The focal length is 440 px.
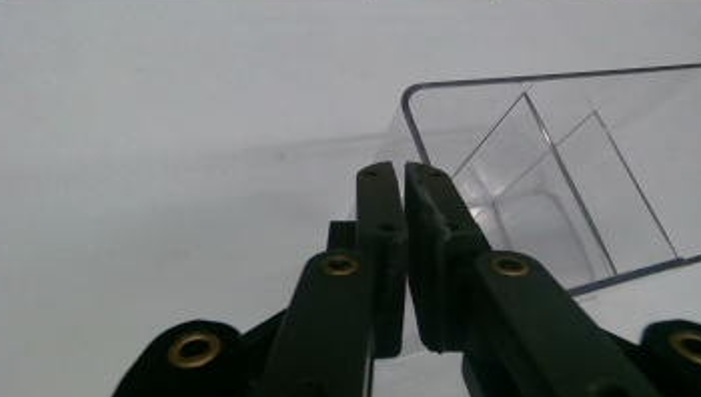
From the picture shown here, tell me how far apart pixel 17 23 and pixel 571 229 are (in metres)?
0.298

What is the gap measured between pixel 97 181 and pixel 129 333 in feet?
0.221

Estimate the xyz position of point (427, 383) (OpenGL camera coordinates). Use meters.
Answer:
(0.032, -0.077, -0.179)

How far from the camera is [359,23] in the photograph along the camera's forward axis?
0.262 metres

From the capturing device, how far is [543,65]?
0.280m

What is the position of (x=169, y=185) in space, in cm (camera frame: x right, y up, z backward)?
(-8.0, 0.6, -19.5)

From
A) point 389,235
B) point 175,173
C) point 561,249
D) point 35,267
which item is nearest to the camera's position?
point 389,235

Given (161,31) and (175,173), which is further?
(161,31)

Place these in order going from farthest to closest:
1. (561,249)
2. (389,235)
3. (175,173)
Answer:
(561,249)
(175,173)
(389,235)

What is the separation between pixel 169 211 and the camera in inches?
7.48

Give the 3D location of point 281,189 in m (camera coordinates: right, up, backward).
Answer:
(-0.032, 0.004, -0.204)

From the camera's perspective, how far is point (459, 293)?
0.082 meters

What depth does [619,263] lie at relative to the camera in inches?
8.80

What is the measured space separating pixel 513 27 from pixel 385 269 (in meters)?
0.266

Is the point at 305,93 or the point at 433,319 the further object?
the point at 305,93

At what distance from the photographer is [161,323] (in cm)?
17.0

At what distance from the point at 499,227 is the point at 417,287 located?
138 mm

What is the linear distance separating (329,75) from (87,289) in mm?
153

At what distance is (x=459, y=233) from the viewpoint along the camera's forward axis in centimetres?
8.2

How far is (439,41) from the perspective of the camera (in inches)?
10.59

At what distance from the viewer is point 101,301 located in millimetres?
170

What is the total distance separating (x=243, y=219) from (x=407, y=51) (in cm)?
14.3

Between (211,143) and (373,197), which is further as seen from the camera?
(211,143)
